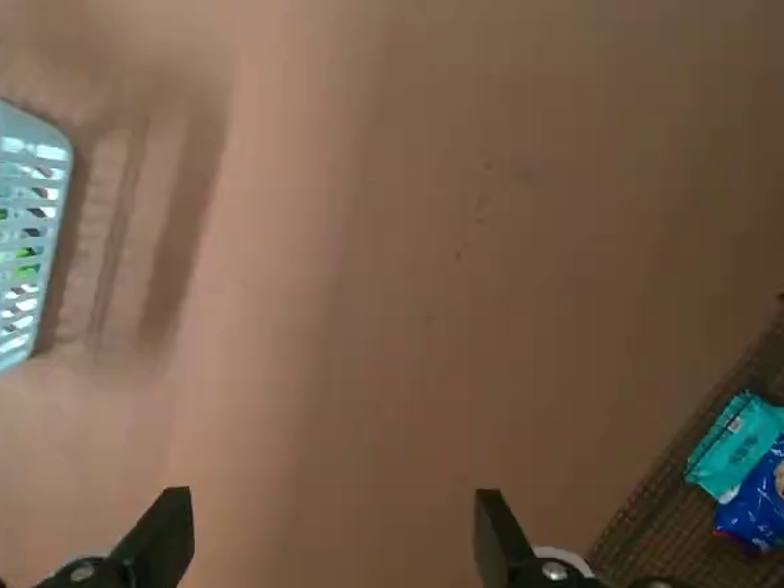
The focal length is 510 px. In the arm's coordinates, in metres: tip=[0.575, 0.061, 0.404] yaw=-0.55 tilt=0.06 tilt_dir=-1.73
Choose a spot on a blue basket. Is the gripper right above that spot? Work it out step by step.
Blue basket: pixel (13, 161)
Going straight down, the gripper lands at: (349, 305)
Error right in the picture ≈ -0.263 m
Error up in the picture ≈ 0.139 m
Picture right, in the arm's axes = (cos(yaw), sin(yaw)) = (cos(-0.55), sin(-0.55)) = (0.853, -0.523)
Picture up, in the arm's axes = (-sin(yaw), cos(yaw)) = (0.523, 0.853)
Move = error right × picture right + error up × picture up = -0.263 × (0.853, -0.523) + 0.139 × (0.523, 0.853) = (-0.152, 0.256) m
Goal = tip + move = (0.575, 0.061) + (-0.152, 0.256) = (0.423, 0.317) m
Distance to move = √((-0.152)² + 0.256²) = 0.298 m
Lined up (within 0.02 m)? 0.298 ≥ 0.02, so no
